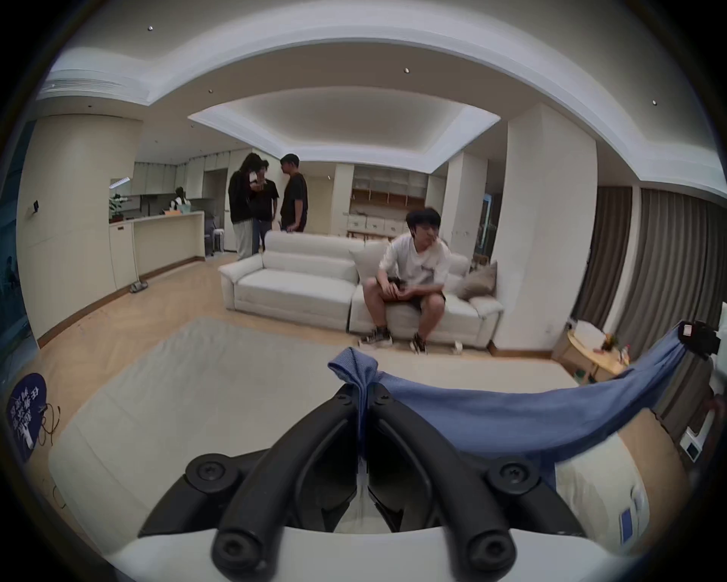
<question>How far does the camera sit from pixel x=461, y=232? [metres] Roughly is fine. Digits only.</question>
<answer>3.28</answer>
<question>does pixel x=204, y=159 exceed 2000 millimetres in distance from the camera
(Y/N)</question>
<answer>Y.</answer>
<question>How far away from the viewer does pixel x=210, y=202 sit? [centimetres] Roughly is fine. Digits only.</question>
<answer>427</answer>
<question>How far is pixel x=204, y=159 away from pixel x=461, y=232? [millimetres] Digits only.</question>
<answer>5976</answer>
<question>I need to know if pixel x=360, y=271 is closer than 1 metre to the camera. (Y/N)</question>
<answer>N.</answer>
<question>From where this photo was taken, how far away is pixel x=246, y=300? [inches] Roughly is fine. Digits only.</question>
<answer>74</answer>
